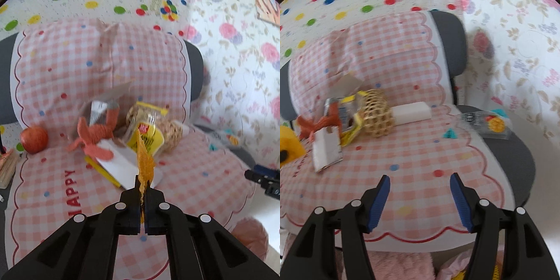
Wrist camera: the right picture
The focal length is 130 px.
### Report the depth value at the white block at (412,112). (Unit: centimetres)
It's about 33.2 centimetres away.

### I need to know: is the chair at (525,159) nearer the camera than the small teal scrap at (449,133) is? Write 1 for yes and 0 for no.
1

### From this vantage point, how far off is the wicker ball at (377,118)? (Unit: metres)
Estimated at 0.256 metres.

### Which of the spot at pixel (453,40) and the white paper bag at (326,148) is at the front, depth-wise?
the white paper bag at (326,148)

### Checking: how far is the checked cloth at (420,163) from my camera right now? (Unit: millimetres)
It's about 218 millimetres away.

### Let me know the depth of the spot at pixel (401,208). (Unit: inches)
It's 6.2 inches away.

